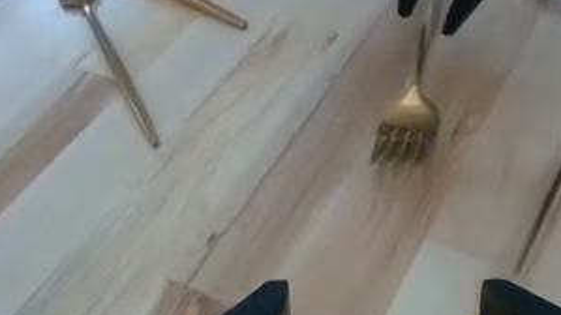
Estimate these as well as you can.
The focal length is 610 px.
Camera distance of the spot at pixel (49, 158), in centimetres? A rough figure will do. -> 30 cm
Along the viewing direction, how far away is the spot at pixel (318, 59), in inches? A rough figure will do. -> 13 in
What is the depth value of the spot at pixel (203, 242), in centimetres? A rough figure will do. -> 26 cm
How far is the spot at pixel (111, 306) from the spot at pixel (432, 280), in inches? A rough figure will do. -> 5 in
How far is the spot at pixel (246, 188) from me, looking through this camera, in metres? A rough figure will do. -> 0.27 m
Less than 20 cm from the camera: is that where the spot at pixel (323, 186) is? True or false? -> false
